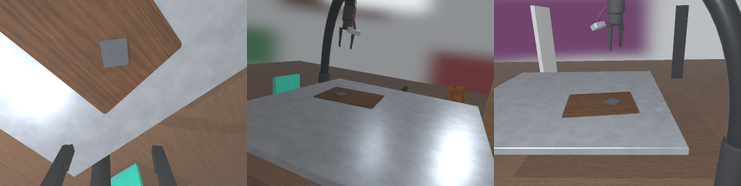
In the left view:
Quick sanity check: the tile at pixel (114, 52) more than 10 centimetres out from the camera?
yes

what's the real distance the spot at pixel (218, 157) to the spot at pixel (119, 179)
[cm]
~117.2 centimetres

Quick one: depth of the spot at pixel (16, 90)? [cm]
~35.2 centimetres

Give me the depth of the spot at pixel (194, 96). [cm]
~42.1 centimetres

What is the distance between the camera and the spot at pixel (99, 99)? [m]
~0.387 metres

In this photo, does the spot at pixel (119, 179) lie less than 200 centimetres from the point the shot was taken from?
yes

